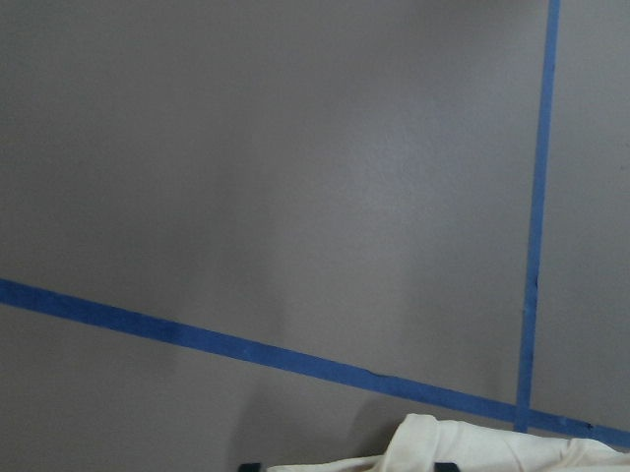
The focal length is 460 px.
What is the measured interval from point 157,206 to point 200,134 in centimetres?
4.4

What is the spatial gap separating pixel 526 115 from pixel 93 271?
0.281m

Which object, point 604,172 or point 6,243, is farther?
point 604,172

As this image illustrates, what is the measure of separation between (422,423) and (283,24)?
0.232 m

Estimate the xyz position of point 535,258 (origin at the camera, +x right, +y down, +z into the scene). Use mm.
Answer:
(138, 12, 288)

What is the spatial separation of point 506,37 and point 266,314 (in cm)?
25.2

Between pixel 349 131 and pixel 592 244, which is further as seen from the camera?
pixel 592 244

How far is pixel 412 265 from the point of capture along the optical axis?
0.854ft

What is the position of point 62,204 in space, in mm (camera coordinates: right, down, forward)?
(-116, -16, 209)

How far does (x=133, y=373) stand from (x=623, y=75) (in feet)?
1.298

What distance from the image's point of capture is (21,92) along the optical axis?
0.212 meters

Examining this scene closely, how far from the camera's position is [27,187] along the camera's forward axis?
20.6 cm

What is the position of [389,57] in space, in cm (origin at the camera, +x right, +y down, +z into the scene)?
(4.5, -11.2, 28.2)

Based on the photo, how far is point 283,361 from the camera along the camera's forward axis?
228 mm

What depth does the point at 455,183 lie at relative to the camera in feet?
0.918

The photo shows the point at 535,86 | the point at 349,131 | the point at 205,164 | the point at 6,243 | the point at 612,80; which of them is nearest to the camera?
the point at 6,243

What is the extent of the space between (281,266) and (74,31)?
15.5cm

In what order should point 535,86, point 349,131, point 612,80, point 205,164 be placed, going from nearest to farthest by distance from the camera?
point 205,164
point 349,131
point 535,86
point 612,80

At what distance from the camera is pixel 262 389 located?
22.2cm

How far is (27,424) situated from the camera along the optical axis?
0.622 feet

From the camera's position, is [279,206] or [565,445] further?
[565,445]

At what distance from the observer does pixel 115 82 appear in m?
0.227

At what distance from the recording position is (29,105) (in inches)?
8.35
